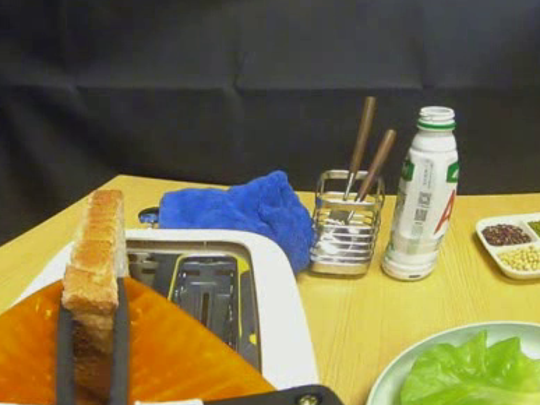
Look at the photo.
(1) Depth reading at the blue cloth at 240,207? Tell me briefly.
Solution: The blue cloth at 240,207 sits about 0.533 metres away.
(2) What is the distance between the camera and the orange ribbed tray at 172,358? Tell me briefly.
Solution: The orange ribbed tray at 172,358 sits about 0.104 metres away.
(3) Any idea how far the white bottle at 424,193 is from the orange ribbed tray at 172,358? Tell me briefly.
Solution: Best guess: 0.399 metres.
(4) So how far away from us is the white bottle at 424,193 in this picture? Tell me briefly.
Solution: Its depth is about 0.457 metres.
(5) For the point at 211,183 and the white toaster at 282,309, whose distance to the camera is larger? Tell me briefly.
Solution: That would be the point at 211,183.
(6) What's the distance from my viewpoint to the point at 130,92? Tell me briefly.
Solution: Somewhere near 0.788 metres.
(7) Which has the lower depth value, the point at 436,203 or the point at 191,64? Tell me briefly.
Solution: That's the point at 436,203.
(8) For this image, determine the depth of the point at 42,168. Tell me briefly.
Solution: 0.912 metres from the camera.
